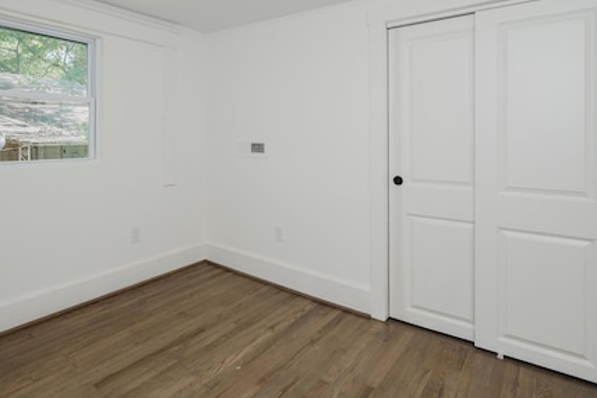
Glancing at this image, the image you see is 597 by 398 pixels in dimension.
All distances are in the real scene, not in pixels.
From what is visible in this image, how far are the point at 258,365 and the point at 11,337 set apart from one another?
1692 millimetres

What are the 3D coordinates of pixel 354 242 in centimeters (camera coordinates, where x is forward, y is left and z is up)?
(312, -42, -32)

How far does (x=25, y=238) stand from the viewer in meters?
2.54

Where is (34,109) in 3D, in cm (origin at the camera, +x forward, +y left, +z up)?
(256, 198, 66)

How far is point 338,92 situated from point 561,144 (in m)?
1.45

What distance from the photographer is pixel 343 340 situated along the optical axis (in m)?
2.73

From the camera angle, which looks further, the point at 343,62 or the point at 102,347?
the point at 343,62

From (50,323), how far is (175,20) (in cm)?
272

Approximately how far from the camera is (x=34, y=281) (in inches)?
103

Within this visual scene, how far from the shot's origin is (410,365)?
8.21 feet

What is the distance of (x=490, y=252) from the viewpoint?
104 inches

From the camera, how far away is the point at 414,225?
2940 millimetres

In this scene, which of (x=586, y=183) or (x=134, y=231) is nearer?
(x=586, y=183)

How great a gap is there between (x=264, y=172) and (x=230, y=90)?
925 millimetres

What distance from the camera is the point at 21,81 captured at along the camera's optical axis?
2.46 m

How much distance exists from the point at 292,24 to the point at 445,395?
112 inches

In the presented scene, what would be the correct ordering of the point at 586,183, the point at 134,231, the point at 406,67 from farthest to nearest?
the point at 134,231, the point at 406,67, the point at 586,183

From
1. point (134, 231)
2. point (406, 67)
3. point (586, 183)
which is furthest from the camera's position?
point (134, 231)

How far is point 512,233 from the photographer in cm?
258

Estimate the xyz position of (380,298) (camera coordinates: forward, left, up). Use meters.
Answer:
(3.02, -0.58, -0.72)

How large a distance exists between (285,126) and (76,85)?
179cm

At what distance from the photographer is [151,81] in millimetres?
3289

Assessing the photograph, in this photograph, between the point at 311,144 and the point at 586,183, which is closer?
the point at 586,183
